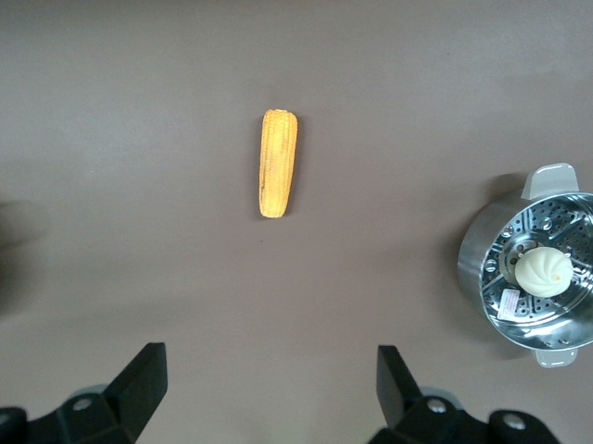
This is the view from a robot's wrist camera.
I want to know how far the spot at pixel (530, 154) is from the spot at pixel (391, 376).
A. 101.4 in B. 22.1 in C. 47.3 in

B

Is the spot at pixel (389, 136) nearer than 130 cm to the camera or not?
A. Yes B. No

A

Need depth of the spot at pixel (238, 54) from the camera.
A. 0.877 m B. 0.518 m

B

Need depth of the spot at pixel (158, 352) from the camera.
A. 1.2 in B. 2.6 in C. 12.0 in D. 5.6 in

D

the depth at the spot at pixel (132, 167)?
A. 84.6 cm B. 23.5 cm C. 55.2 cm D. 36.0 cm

C

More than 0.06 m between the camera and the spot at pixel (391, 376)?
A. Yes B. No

A

